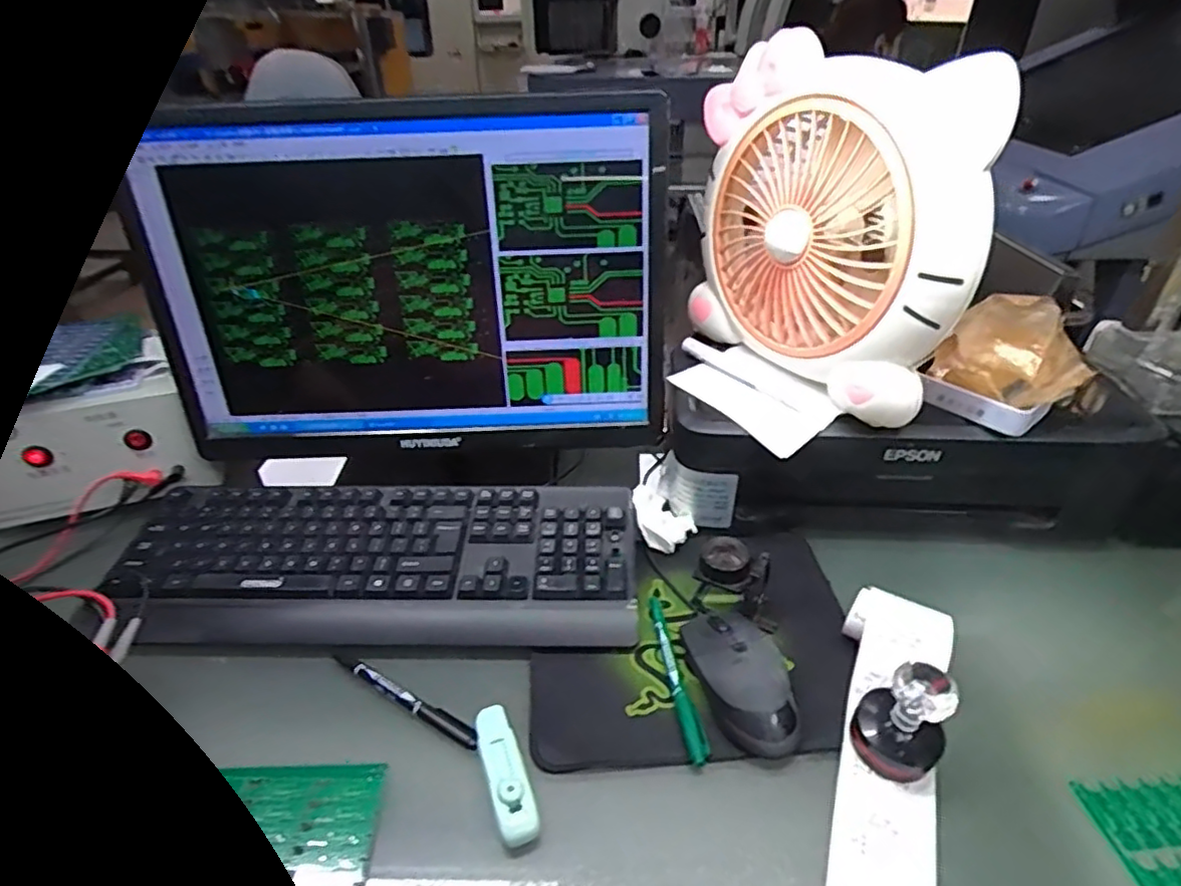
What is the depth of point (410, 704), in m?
0.450
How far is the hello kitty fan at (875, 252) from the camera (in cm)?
52.1
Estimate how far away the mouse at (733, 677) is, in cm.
45.3
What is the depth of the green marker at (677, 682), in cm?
47.4
